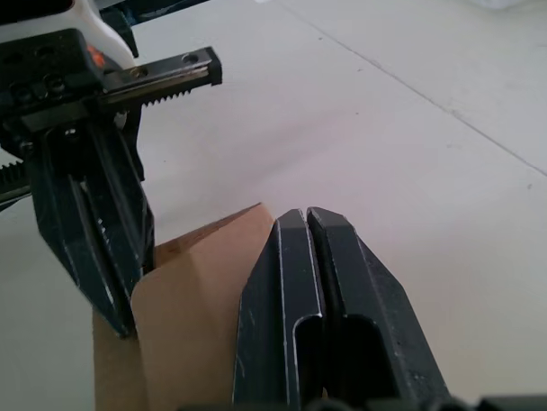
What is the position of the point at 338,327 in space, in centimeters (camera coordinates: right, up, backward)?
(1.1, -2.1, -6.0)

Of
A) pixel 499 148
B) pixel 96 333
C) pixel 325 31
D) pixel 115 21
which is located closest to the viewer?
pixel 96 333

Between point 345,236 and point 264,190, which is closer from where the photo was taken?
point 345,236

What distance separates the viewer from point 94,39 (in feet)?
0.416

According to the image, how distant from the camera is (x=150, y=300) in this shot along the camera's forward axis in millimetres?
92

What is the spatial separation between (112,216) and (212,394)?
59mm

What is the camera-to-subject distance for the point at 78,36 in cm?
11.5

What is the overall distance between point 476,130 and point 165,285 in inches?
8.81

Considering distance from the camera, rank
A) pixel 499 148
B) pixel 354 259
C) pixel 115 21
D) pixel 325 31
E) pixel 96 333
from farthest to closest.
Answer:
pixel 325 31 > pixel 499 148 > pixel 115 21 > pixel 96 333 > pixel 354 259

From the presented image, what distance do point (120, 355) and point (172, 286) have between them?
26 mm

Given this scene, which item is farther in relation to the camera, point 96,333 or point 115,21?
point 115,21

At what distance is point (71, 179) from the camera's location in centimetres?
10.9

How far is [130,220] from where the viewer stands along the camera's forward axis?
4.22 inches

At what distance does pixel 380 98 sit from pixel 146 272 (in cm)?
23.5

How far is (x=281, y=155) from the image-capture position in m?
0.249

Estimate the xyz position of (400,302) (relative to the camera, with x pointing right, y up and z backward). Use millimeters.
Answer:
(23, -17, -64)

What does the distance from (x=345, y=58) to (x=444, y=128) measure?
138 millimetres

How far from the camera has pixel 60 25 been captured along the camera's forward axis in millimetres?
120

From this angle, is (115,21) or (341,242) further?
(115,21)

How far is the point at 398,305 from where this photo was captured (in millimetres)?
63

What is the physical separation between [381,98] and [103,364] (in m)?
0.254

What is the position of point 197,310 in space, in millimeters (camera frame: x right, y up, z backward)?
(-19, -26, -88)

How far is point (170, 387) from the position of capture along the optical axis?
0.261 feet
